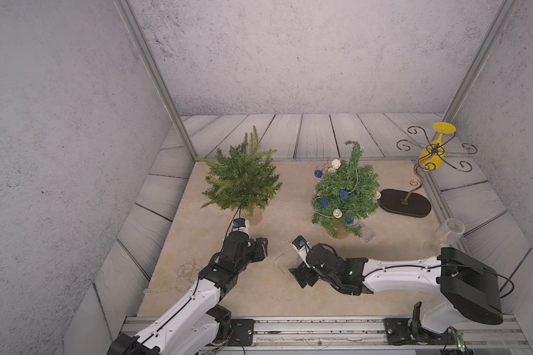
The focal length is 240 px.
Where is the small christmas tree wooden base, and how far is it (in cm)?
(337, 228), 83.5 cm
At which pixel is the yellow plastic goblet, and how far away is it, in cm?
(431, 156), 84.0 cm
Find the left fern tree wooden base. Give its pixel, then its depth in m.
(244, 177), 0.722 m
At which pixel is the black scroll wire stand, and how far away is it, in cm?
(435, 153), 82.2 cm
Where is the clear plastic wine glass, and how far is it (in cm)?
(450, 230), 77.5 cm
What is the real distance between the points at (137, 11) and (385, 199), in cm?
112.7
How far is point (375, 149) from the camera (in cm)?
123.6
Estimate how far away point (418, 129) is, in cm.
89.0
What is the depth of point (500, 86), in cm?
81.7
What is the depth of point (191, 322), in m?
0.509
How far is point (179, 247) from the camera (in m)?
0.948
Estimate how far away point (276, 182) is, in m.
0.896
